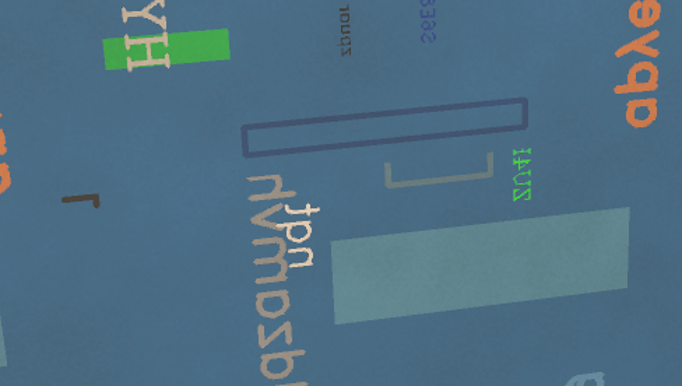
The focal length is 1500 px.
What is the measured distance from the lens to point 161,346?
1.023 feet

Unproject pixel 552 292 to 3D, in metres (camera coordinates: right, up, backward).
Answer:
(0.046, -0.022, -0.323)

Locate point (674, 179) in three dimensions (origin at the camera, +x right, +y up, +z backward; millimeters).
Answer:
(71, 3, -318)

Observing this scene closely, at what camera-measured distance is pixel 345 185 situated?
0.305m

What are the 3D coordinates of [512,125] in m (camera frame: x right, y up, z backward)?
(0.035, 0.014, -0.306)

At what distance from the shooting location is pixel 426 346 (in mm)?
323

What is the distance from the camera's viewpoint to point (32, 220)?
297 mm

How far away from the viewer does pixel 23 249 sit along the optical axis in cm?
29.9

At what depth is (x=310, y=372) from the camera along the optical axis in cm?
32.0

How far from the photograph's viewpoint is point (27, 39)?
0.929 feet

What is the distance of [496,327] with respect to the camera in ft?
1.062

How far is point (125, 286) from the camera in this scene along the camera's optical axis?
30.5cm
